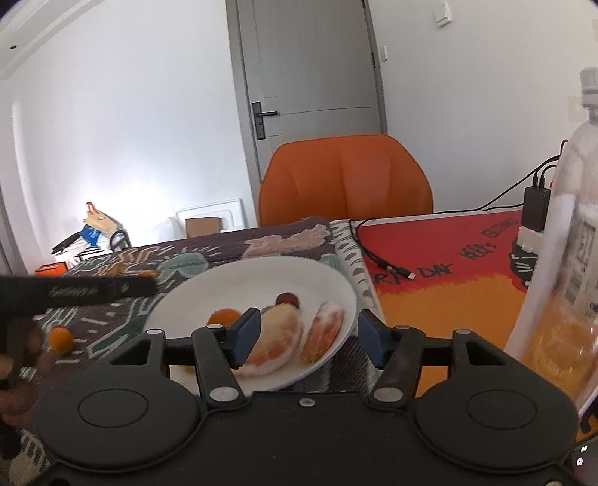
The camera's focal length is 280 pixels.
I'm trying to tell which is farther from the camera, the spot at <228, 223> or the spot at <415, 143>. Use a full sentence.
Answer:
Looking at the spot at <228, 223> and the spot at <415, 143>, the one further back is the spot at <228, 223>.
Please tell me the depth of the spot at <152, 139> as seen from the camera. Use a full sentence.
Answer:
From where the picture was taken, the spot at <152, 139> is about 1.6 m away.
How long would a straight line from the spot at <228, 223> to the spot at <152, 139> be? Use a full sentence.
Answer:
distance from the spot at <228, 223> to the spot at <152, 139> is roughly 0.8 m
How much more depth does the spot at <83, 130> have than the spot at <267, 330>? Use a full sentence.
Answer:
The difference in camera distance, the spot at <83, 130> minus the spot at <267, 330>, is 1.3 m.
Estimate the camera's range to the spot at <369, 299>. Use a full sentence.
Answer:
The depth of the spot at <369, 299> is 0.3 m.
What's the depth to the spot at <327, 149>? Use a full sentence.
Answer:
The picture puts the spot at <327, 149> at a depth of 0.8 m.
